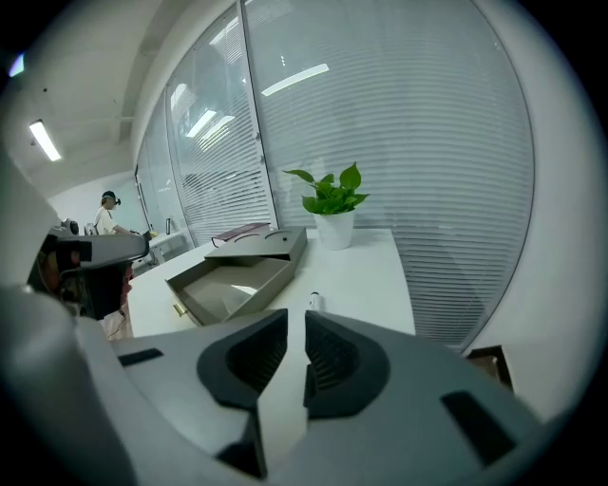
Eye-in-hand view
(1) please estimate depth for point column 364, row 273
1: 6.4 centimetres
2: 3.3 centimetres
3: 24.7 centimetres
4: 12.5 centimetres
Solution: 3
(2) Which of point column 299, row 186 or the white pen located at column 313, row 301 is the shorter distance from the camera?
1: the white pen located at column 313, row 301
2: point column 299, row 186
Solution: 1
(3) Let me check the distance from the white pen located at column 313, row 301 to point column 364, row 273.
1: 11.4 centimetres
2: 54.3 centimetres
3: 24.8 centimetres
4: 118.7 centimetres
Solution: 1
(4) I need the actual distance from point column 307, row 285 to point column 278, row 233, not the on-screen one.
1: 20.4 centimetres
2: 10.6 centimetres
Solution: 1
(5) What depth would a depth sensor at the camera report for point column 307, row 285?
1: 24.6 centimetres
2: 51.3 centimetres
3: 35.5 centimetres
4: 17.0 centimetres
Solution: 1
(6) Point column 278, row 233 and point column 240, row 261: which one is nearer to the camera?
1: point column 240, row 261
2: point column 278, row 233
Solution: 1
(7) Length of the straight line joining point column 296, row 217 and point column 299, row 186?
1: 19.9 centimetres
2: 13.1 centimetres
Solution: 2
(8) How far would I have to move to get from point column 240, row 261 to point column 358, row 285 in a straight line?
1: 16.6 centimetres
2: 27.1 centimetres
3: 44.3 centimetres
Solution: 2
